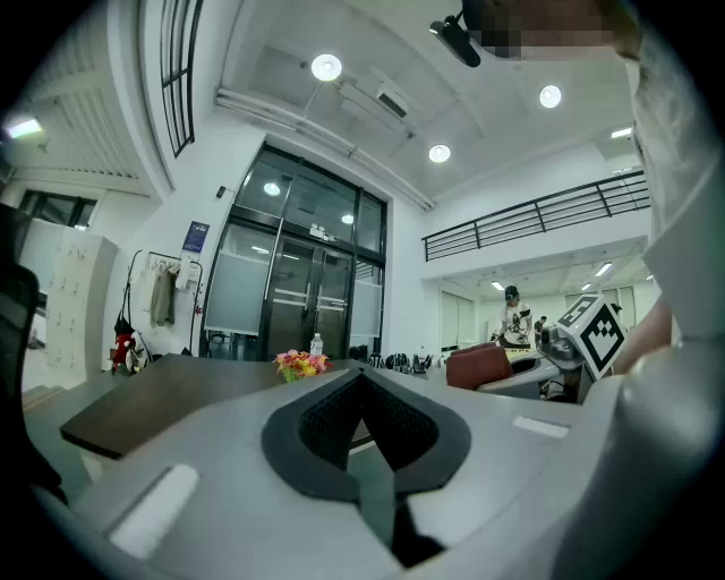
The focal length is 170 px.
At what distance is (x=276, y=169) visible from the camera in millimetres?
2982

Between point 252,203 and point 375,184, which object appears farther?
point 375,184

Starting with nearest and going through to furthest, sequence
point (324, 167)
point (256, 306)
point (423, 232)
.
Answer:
1. point (256, 306)
2. point (324, 167)
3. point (423, 232)

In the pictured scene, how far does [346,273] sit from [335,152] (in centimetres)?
290.9

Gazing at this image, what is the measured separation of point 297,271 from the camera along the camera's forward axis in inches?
118.46

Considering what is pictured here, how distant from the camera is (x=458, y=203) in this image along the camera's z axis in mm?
4275

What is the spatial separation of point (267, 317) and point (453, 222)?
4981 mm

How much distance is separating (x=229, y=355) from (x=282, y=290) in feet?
4.61

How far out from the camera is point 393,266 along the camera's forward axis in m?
4.08

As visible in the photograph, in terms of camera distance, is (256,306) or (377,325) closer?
(256,306)

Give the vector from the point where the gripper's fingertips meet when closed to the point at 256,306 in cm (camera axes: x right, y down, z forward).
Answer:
(-173.7, 28.8, 240.7)

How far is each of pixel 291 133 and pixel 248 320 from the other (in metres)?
3.90

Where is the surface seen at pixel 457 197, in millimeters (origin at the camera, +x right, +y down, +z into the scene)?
(2761, -2582, 4340)

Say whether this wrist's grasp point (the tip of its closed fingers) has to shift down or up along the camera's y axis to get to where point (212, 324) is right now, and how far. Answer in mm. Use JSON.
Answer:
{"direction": "down", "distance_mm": 544}

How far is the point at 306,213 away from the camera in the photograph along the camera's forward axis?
328.9 centimetres

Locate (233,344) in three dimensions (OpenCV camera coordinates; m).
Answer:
(-2.076, 0.960, 2.297)

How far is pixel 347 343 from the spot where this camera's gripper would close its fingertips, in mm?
3437

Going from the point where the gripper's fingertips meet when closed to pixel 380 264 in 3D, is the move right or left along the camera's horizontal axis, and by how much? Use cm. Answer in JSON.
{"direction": "right", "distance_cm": 41.8}

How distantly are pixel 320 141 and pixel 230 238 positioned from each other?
2805 millimetres

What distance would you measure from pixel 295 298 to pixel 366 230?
2.45 meters

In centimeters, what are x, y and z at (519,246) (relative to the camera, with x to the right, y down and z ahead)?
(329.8, -82.6, 282.6)

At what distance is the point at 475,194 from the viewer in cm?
387.7

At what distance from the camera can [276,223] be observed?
278.9 centimetres

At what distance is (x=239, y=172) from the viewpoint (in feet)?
7.26

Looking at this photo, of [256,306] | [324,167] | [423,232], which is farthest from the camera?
[423,232]

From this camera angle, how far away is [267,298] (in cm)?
259.9
